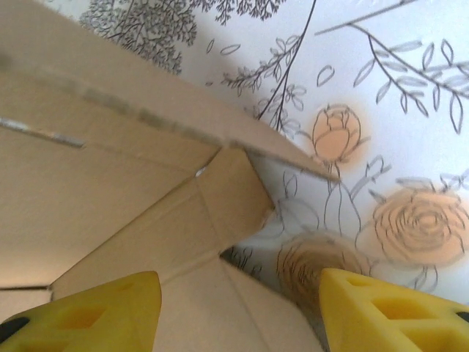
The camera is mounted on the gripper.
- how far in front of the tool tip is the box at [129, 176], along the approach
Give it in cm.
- 4.2 centimetres
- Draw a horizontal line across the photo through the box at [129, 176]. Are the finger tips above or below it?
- Below
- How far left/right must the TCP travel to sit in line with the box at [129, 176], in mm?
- Left 47 millimetres
